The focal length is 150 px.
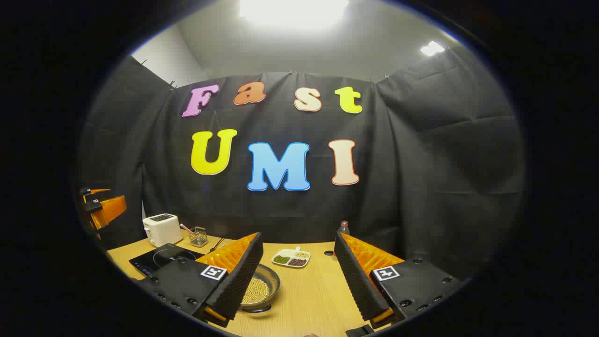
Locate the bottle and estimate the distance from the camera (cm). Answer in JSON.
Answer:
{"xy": [344, 228], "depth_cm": 57.9}

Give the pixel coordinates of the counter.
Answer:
(309,295)

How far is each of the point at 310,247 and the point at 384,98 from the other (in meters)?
1.28

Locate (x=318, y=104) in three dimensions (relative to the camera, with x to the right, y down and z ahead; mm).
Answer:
(123, -528, 928)

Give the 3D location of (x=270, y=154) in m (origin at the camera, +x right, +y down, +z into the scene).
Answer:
(-0.179, -0.119, 0.857)

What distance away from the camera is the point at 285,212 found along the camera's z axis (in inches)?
32.64

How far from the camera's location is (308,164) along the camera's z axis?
868 mm

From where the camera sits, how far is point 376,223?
0.82 m

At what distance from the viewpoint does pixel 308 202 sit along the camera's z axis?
843 millimetres

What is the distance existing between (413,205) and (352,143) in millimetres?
571

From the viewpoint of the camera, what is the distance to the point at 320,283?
39.4 centimetres

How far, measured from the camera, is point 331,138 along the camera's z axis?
2.942ft

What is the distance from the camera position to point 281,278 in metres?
0.43

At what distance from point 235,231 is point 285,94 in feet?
3.53

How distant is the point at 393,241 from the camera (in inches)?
30.14

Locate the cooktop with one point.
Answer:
(159, 260)

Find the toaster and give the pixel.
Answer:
(162, 229)

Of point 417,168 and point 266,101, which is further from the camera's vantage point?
point 266,101

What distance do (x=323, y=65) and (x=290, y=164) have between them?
4.060ft

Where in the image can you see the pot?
(259, 290)

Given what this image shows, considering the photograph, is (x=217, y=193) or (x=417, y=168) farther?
(x=217, y=193)

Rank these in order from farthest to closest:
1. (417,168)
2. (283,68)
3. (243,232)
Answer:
1. (283,68)
2. (243,232)
3. (417,168)
